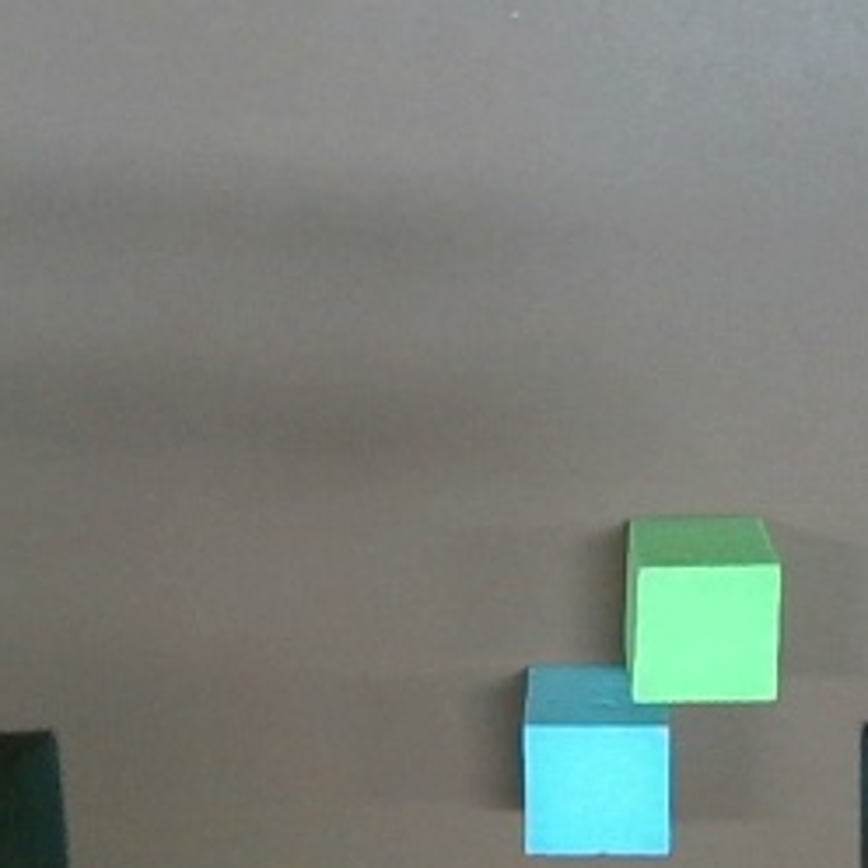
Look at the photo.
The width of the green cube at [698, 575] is 62 millimetres.
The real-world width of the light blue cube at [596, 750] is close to 60 millimetres.
